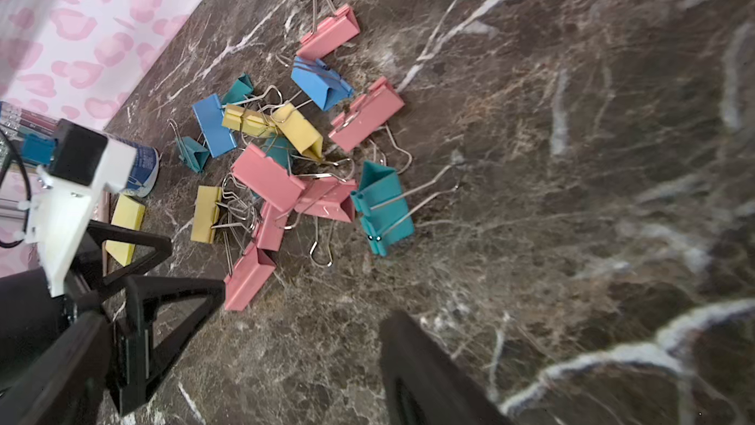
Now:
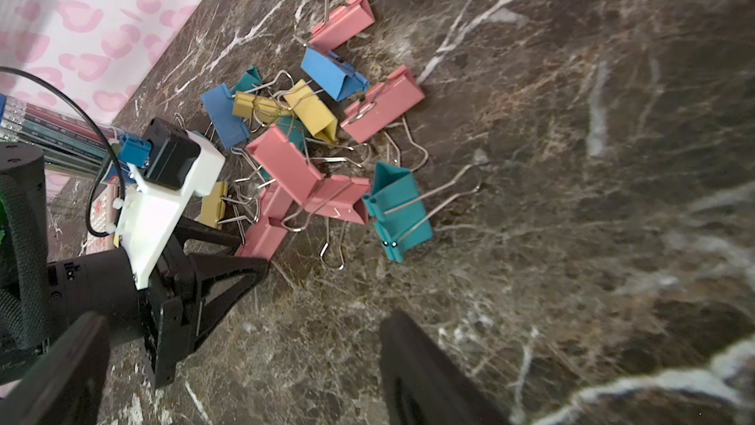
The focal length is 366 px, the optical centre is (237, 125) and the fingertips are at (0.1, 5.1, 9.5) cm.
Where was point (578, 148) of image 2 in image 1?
[543, 147]
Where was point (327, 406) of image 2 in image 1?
[317, 397]
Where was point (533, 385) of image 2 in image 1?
[505, 366]
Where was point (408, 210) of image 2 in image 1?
[392, 206]
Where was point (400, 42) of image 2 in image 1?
[383, 51]
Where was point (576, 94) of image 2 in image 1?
[540, 99]
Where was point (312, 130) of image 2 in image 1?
[299, 147]
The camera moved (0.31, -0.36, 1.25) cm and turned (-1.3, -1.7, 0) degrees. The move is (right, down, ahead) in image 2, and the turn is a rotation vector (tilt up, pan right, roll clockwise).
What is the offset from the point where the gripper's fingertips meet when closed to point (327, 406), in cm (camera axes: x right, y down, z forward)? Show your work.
In image 1: (317, 397)
Lens distortion: small
Corrected for the turn = (317, 397) rotated by (1.3, 1.7, 0) degrees = (327, 386)
Disparity in y = 386 − 406 = -20 px
Pixels from centre = 386 − 125 = 261 px
Depth = (focal length × move down − pixels from centre × move ahead) ÷ disparity = (366 × (-0.36) − 261 × 1.25) ÷ (-20) = (-131.76 − 326.25) ÷ (-20) = -458.01 ÷ (-20) = 22.9 cm
Right of the camera ≈ 5.7 cm
Down from the camera ≈ 16.4 cm
Offset = (right, down, depth) − fingertips = (5.7, 16.4, 22.9) − (0.1, 5.1, 9.5) = (5.6, 11.3, 13.4) cm
Is that point where the fingertips would close? no
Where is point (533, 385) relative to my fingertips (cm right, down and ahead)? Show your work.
In image 1: (505, 366)
Lens distortion: small
Corrected for the turn = (505, 366) rotated by (1.3, 1.7, 0) degrees = (518, 359)
Disparity in y = 359 − 385 = -26 px
Pixels from centre = 359 − 125 = 234 px
Depth = (focal length × move down − pixels from centre × move ahead) ÷ disparity = (366 × (-0.36) − 234 × 1.25) ÷ (-26) = (-131.76 − 292.5) ÷ (-26) = -424.26 ÷ (-26) = 16.3 cm
Right of the camera ≈ 13.2 cm
Down from the camera ≈ 10.8 cm
Offset = (right, down, depth) − fingertips = (13.2, 10.8, 16.3) − (0.1, 5.1, 9.5) = (13.1, 5.7, 6.8) cm
Is that point where the fingertips would close? no
